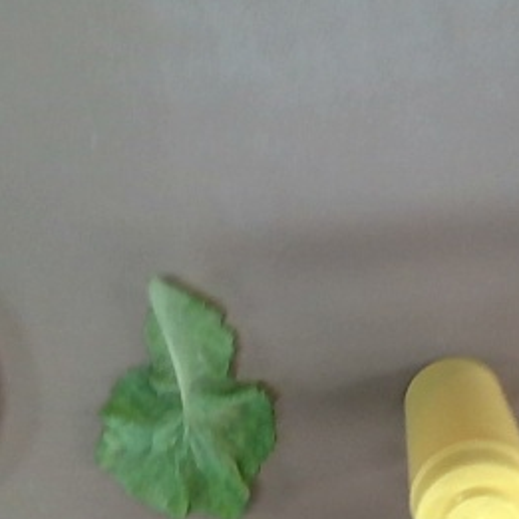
A box must be placed so both the leaf and the yellow squeeze bottle at <478, 504> are to its left in the image. Which one should it sit just beside, the yellow squeeze bottle at <478, 504> or the leaf? Answer in JSON. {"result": "the yellow squeeze bottle"}
If one person said the yellow squeeze bottle at <478, 504> is left of the leaf and another said the leaf is left of the yellow squeeze bottle at <478, 504>, which claim would be wrong, the first claim or the second claim? Answer in JSON. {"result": "the first claim"}
If a fog effect that thickens with distance were added to this image, which of the leaf or the yellow squeeze bottle at <478, 504> would look more washed out? Answer in JSON. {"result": "the leaf"}
